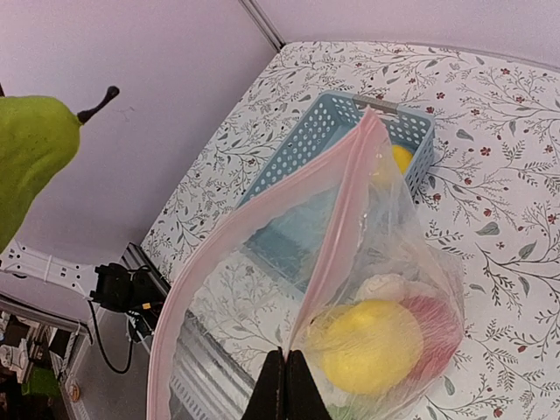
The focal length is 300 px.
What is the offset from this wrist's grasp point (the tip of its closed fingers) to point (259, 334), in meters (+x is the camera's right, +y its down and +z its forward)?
(-0.036, 0.143, 0.340)

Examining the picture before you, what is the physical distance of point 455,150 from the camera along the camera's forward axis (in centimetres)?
39.8

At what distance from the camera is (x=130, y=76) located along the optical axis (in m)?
0.593

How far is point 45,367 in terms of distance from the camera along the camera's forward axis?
1.917m

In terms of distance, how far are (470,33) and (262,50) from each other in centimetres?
59.6

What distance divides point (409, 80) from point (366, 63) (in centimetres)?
12.4

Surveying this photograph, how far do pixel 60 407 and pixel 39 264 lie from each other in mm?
2827

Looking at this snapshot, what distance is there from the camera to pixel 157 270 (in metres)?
0.628

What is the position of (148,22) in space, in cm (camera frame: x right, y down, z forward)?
(-31.7, -44.3, 56.6)

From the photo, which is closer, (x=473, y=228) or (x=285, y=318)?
(x=473, y=228)

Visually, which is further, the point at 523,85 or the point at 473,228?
the point at 523,85

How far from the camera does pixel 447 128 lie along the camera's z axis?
41.9 cm

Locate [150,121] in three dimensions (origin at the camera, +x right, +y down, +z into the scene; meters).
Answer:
(-0.323, -0.216, 0.670)

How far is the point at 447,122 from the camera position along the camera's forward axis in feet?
1.390

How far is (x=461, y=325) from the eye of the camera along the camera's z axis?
0.289 m

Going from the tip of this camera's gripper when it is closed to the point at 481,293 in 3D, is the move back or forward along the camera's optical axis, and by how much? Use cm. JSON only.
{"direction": "forward", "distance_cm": 20.7}

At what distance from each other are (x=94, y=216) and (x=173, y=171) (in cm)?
24.2

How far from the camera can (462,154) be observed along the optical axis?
0.389 metres

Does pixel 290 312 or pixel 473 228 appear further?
pixel 290 312

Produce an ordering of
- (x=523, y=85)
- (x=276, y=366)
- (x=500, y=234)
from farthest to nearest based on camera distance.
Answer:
(x=523, y=85), (x=500, y=234), (x=276, y=366)

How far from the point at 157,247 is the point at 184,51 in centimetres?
49.4

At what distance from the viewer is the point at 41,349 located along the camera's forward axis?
0.859 meters

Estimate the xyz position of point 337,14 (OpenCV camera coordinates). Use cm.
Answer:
(13.4, -46.7, 60.6)

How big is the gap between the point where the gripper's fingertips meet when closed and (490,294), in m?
0.328

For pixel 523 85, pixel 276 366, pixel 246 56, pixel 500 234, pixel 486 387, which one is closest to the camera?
pixel 276 366

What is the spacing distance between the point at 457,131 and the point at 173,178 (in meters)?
0.674

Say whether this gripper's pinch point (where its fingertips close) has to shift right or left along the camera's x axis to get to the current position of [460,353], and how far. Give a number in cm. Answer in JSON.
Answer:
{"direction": "right", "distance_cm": 21.2}
